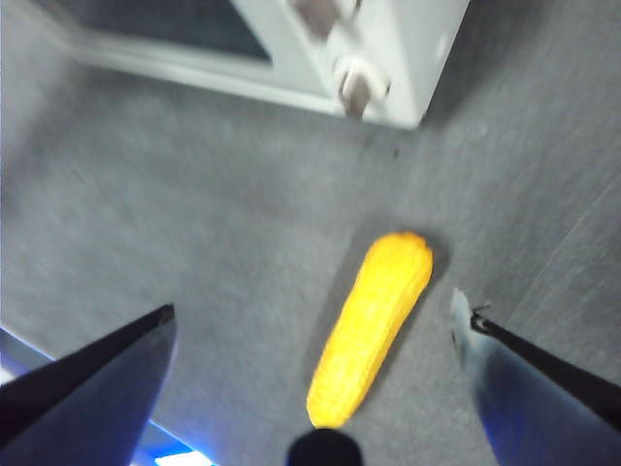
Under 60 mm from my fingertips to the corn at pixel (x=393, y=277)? no
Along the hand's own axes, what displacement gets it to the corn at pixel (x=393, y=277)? 47 mm right, 51 mm down, 125 mm forward
